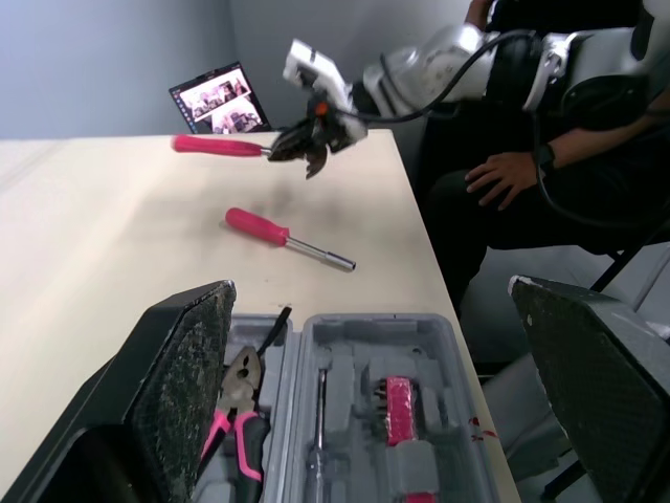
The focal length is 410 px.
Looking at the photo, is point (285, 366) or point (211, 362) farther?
point (285, 366)

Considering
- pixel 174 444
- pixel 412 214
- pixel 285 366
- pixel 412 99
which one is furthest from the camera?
pixel 412 214

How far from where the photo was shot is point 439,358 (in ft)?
1.010

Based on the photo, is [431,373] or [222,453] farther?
[431,373]

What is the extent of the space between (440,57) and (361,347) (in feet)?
0.845

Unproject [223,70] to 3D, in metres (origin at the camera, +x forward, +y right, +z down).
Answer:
(0.993, -0.276, -0.440)

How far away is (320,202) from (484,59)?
24.1 centimetres

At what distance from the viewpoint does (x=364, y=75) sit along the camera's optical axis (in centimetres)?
41.2

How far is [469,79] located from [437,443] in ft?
0.962

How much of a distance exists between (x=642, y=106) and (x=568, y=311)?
0.314m

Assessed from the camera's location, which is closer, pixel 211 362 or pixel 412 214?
pixel 211 362

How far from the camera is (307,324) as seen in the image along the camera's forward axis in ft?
1.071

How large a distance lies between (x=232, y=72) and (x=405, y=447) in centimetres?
99.5

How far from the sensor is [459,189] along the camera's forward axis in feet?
2.885

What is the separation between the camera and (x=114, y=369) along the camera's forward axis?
0.204 feet

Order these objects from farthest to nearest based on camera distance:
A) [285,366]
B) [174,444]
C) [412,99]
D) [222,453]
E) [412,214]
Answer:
[412,214] > [412,99] > [285,366] > [222,453] > [174,444]

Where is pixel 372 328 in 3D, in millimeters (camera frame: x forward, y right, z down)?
(327, 28, 61)

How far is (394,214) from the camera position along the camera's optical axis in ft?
1.594

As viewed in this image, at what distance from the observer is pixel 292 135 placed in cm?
43.4

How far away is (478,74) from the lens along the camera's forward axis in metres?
0.353

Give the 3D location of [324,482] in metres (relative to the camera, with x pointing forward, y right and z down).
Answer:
(0.239, -0.008, 0.135)

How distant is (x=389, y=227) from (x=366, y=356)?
187mm

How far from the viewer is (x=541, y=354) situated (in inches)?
3.57
